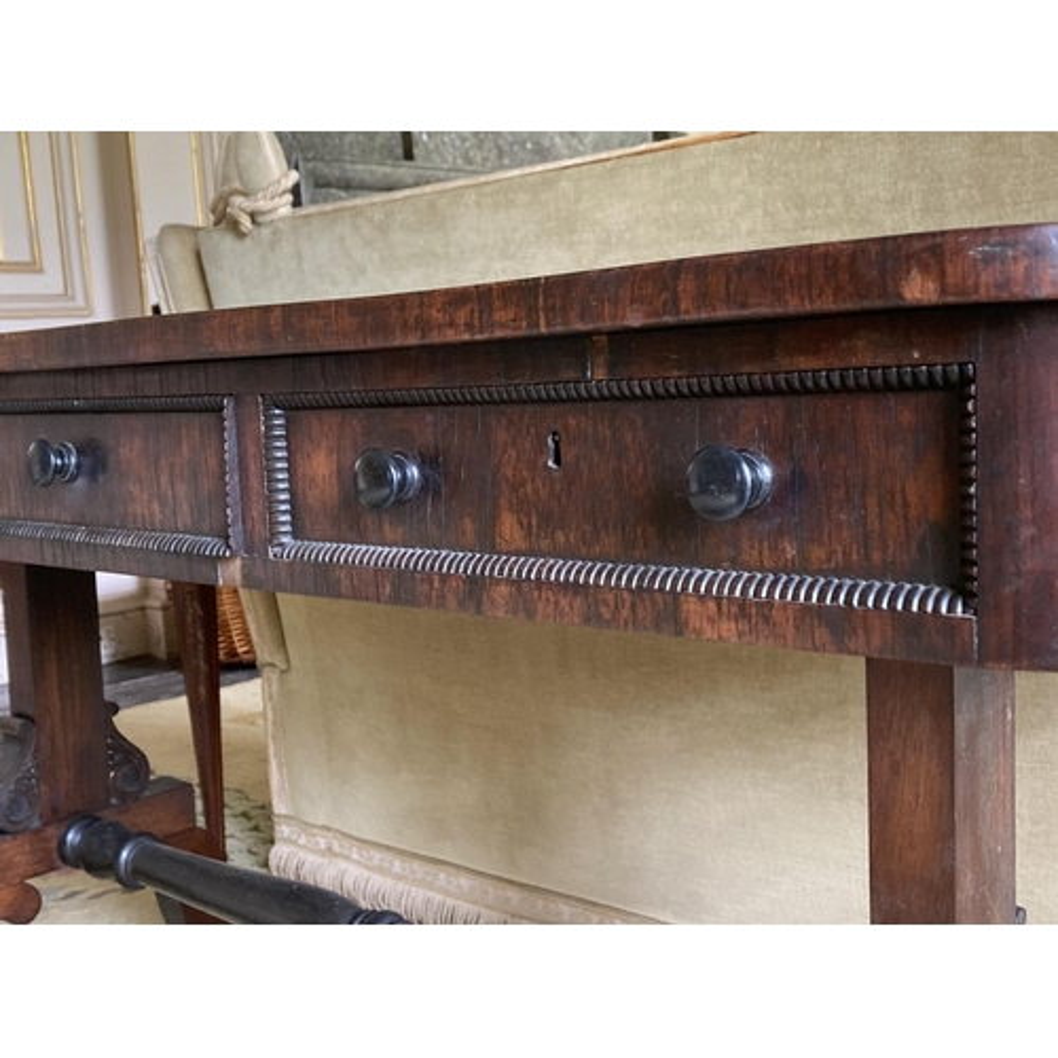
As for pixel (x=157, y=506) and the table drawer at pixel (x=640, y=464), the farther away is pixel (x=157, y=506).
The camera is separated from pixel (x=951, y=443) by 1.17 m.
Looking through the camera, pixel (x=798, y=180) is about 1.59 m away.
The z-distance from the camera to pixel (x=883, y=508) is 1.19 m.
